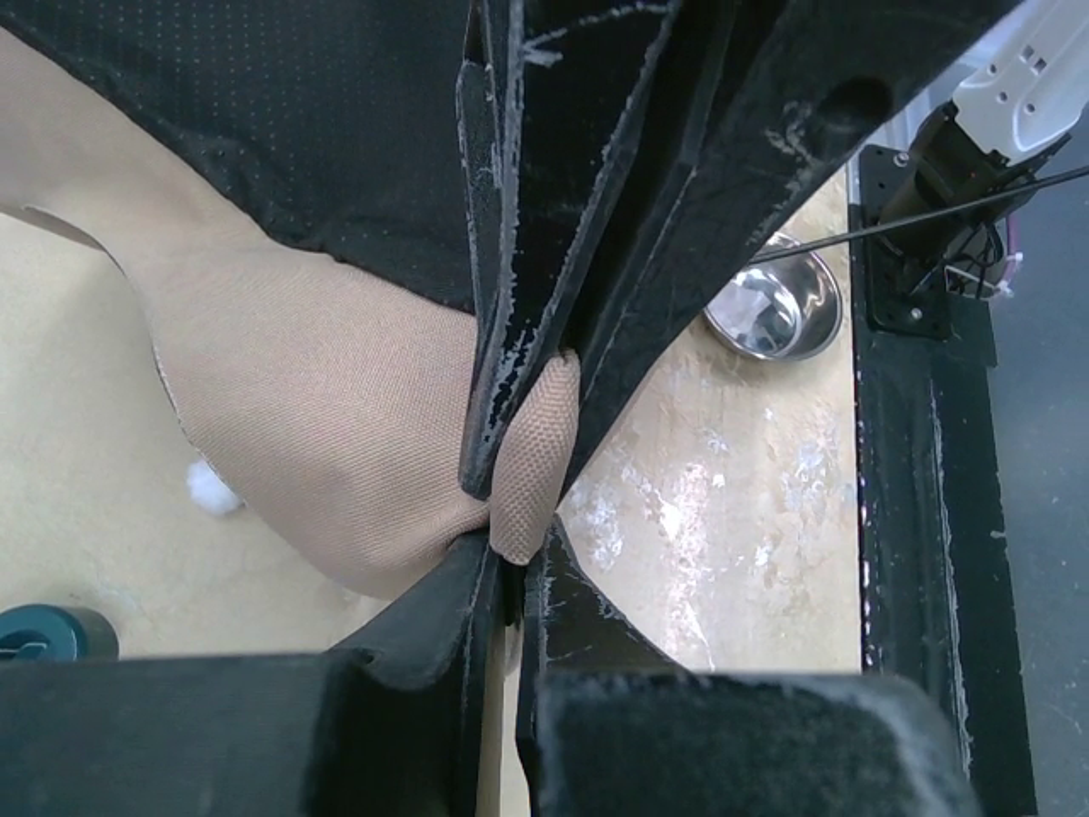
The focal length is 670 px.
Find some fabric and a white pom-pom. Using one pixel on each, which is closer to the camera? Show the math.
Fabric: at (315, 378), depth ≈ 13.7 cm
White pom-pom: at (210, 492), depth ≈ 41.7 cm
Compare the depths: 13.7 < 41.7
Closer: fabric
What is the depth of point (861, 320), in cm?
54.6
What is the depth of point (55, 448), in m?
0.413
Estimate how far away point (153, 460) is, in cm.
41.9
